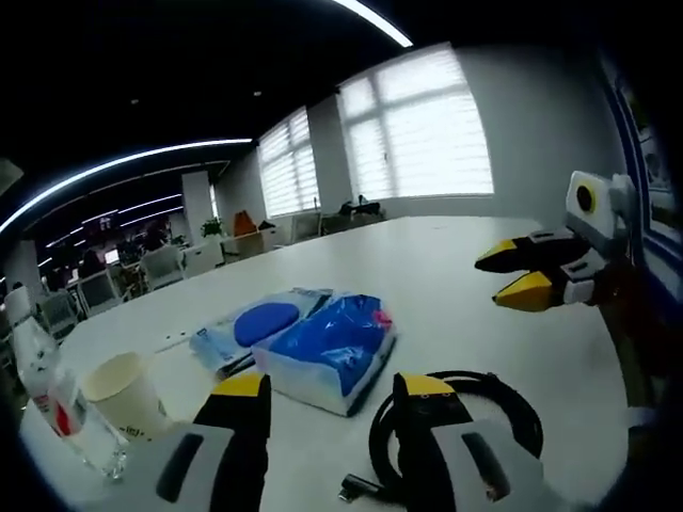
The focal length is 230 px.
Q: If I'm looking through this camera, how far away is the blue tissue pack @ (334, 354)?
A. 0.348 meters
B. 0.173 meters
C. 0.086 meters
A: B
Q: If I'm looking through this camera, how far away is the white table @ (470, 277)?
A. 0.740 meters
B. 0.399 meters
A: B
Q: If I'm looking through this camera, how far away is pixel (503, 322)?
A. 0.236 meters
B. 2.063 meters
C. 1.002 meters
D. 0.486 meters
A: A
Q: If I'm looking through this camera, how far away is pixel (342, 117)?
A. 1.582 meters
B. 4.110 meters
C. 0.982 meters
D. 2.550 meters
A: D
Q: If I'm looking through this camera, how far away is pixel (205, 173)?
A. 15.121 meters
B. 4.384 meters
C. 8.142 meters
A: B
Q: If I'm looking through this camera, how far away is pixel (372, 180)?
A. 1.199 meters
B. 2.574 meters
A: B
